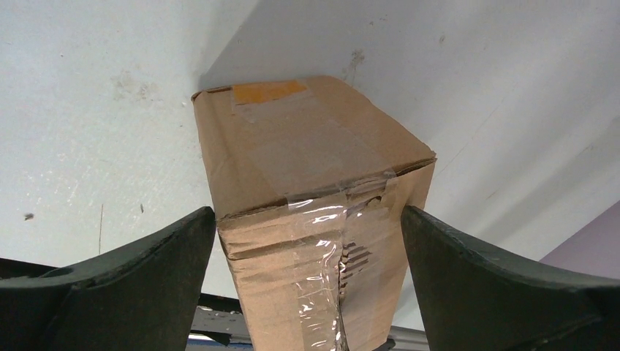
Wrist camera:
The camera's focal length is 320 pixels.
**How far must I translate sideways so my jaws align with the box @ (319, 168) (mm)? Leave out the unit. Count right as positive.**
6

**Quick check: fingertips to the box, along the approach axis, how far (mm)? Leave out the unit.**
7

